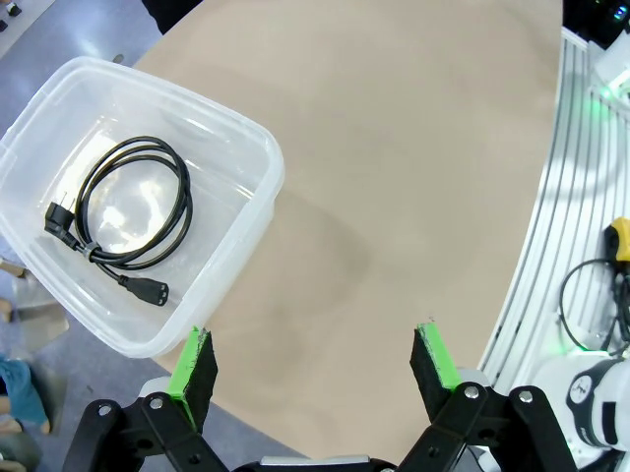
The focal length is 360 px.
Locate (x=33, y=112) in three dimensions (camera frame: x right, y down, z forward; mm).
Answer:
(-334, -155, 309)

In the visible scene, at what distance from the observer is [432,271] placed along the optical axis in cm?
35.7

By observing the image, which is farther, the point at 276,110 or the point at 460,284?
the point at 276,110

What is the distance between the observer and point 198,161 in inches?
14.87

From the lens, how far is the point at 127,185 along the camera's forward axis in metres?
0.38

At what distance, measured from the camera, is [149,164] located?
38.4 cm

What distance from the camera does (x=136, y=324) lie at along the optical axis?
1.013 ft

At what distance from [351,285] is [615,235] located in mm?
535

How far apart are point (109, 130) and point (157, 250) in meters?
0.19

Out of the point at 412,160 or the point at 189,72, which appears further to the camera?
the point at 189,72

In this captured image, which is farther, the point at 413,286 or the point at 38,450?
the point at 38,450

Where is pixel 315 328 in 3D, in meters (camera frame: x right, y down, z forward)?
(0.001, 0.084, 0.342)

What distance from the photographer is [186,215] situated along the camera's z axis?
350 mm

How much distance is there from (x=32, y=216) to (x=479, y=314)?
542 millimetres

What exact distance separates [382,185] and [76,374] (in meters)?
1.44

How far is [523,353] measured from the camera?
1.543 feet

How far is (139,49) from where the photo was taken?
1633 millimetres

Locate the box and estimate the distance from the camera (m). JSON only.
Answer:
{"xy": [268, 188], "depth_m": 0.270}
